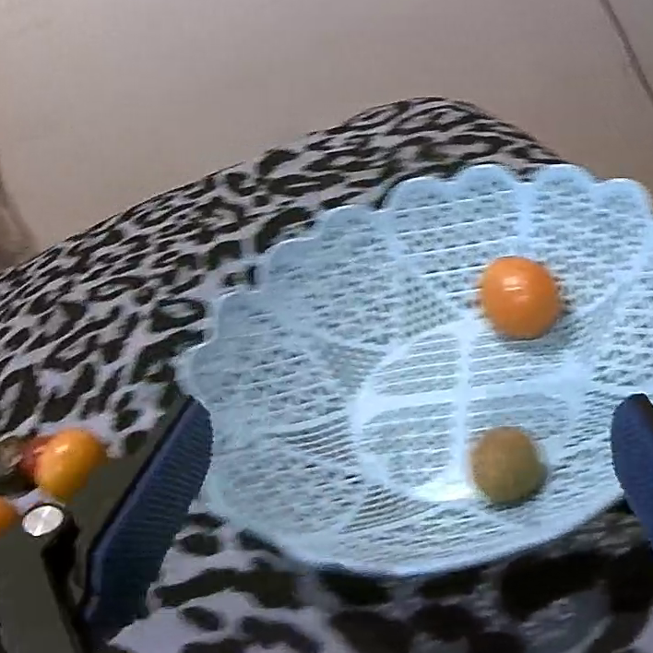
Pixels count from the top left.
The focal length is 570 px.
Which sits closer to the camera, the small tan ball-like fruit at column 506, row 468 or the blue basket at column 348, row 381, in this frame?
the small tan ball-like fruit
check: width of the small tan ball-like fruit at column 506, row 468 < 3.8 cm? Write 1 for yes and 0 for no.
1
